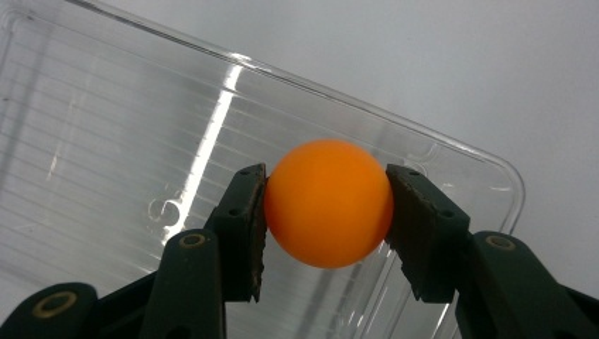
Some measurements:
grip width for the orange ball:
35 millimeters.
